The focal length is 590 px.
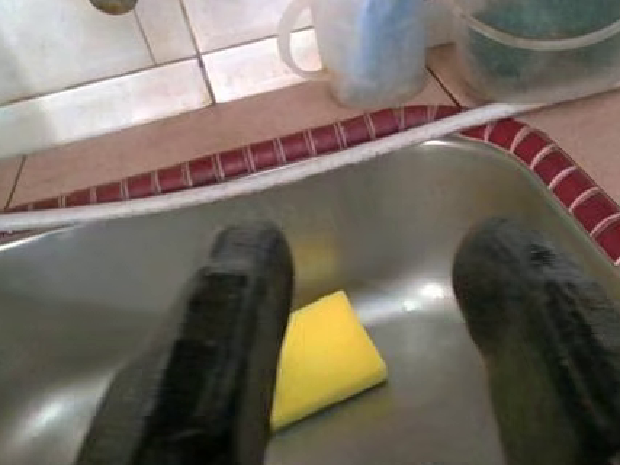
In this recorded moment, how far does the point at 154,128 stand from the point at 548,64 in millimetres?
254

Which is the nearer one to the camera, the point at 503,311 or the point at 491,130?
the point at 503,311

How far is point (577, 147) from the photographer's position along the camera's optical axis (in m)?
0.302

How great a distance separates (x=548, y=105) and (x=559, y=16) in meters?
0.053

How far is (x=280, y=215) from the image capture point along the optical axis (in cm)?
36.4

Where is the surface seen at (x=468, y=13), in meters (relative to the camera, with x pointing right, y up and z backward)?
(0.085, 0.118, -0.304)

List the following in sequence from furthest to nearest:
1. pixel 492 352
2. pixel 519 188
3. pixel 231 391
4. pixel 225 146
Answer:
1. pixel 225 146
2. pixel 519 188
3. pixel 492 352
4. pixel 231 391

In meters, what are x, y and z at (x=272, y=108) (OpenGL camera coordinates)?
(-0.025, 0.084, -0.391)

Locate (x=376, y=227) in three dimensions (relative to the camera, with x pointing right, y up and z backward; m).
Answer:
(0.044, 0.004, -0.384)

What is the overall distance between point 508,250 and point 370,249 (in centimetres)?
31.1

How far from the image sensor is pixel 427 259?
1.319ft

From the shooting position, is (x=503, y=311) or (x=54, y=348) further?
(x=54, y=348)

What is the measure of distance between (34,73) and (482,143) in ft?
0.939

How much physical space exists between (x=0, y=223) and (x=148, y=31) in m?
0.148

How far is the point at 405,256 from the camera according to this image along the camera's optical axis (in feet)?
1.321

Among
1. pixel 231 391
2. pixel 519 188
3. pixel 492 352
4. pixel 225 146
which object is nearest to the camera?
pixel 231 391

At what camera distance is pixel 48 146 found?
1.334 feet

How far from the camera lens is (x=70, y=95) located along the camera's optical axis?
0.389 m

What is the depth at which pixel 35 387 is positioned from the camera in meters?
0.399

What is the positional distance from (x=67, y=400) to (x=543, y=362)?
40.5 cm

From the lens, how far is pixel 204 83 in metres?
0.400

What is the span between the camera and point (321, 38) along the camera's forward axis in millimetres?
346

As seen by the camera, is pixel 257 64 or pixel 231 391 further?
pixel 257 64
